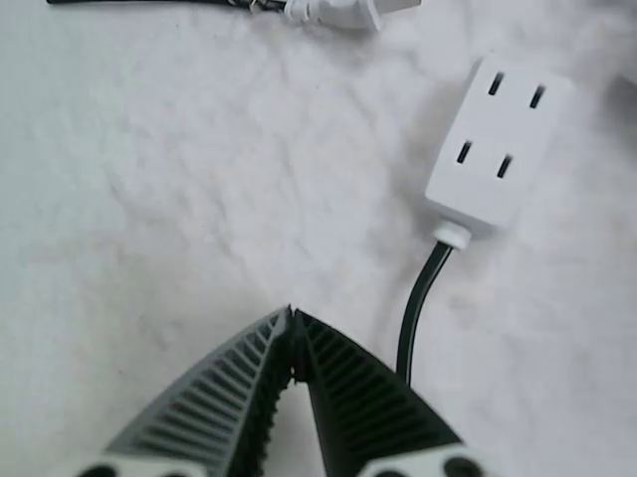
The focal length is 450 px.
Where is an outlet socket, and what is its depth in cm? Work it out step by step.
Location: (493, 149)
Opposite edges: (462, 222), (527, 68)
Apparent size = sqrt((527 - 462)^2 + (222 - 68)^2) = 167 px
Actual size ≈ 4.4 cm
Distance from the camera = focal length * actual size / apparent size = 450 * 4.4 / 167 = 11.9 cm
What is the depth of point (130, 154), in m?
0.173
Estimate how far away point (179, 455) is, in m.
0.079
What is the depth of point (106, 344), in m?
0.168
